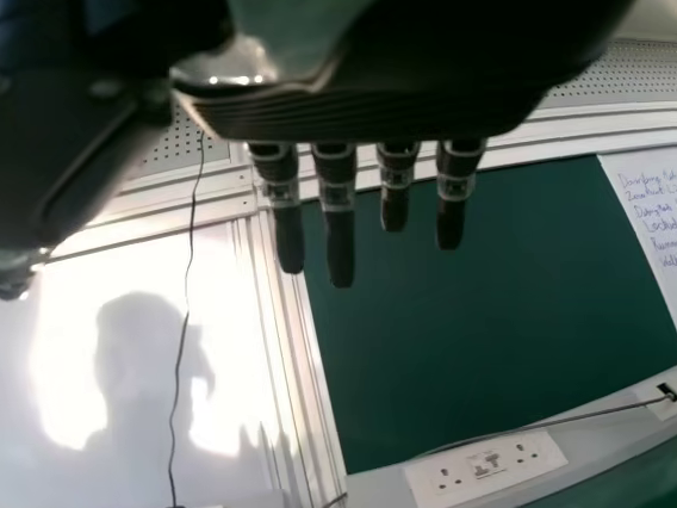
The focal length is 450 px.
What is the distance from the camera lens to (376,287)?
729mm

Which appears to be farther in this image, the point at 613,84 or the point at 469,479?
the point at 613,84

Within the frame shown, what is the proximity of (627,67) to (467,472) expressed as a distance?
0.955m

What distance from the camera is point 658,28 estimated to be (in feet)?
2.793

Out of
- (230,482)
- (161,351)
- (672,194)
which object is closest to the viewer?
(230,482)

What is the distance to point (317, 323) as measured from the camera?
2.324ft

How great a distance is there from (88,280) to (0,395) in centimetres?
27.2

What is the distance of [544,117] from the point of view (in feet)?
2.733

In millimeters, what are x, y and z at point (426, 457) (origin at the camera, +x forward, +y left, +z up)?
(595, -124, -291)

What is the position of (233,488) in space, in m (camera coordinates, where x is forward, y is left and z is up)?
(0.603, 0.158, -0.346)

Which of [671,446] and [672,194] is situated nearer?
[671,446]

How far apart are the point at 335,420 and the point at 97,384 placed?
1.296ft

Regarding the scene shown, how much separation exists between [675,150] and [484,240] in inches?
21.61

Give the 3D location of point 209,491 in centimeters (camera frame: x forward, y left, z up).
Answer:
(59.8, 19.5, -35.2)

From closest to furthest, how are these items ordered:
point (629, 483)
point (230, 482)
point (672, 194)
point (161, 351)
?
point (629, 483)
point (230, 482)
point (161, 351)
point (672, 194)

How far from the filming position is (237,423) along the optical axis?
645mm

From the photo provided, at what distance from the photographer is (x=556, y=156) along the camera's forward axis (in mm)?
800

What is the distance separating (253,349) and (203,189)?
1.041 feet

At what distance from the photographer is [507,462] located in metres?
0.551

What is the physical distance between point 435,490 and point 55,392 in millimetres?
623

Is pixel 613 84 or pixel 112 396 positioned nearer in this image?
pixel 112 396

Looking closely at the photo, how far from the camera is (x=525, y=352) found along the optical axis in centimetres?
67.5

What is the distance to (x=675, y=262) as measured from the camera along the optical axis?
2.399ft
